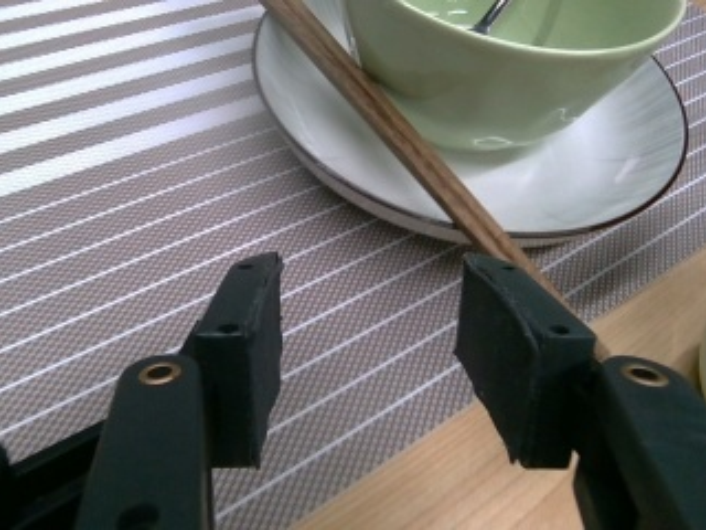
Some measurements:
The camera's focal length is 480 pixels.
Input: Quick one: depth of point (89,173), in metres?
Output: The camera is 0.183 m from point (89,173).
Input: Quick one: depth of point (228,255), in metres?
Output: The camera is 0.172 m from point (228,255).
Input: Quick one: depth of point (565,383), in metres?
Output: The camera is 0.075 m from point (565,383).
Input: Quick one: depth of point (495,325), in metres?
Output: The camera is 0.088 m from point (495,325).
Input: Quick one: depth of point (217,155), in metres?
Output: The camera is 0.197 m from point (217,155).
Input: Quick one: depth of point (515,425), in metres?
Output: The camera is 0.081 m from point (515,425).
